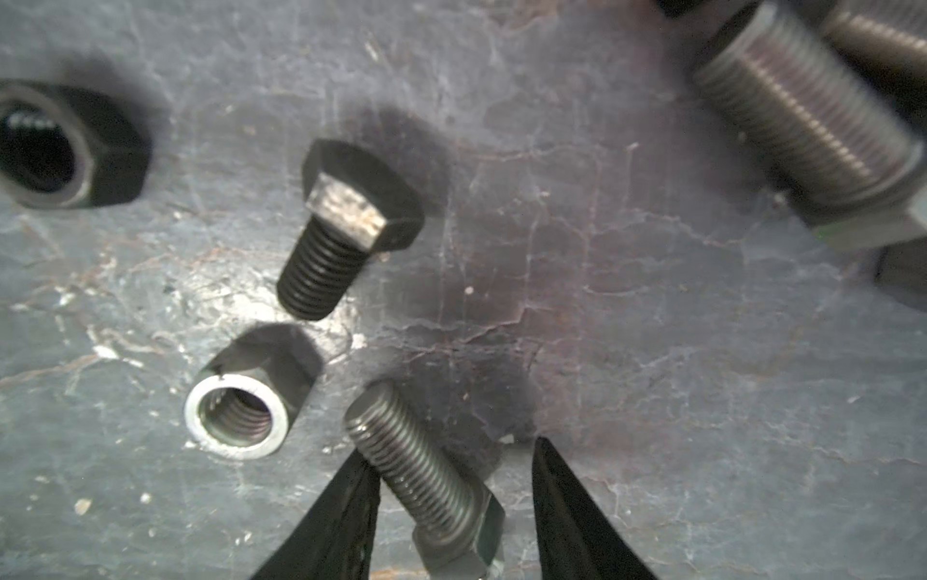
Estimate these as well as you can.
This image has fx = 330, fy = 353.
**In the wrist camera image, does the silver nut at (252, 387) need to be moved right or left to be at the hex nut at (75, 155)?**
left

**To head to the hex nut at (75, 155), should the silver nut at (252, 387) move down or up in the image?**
up

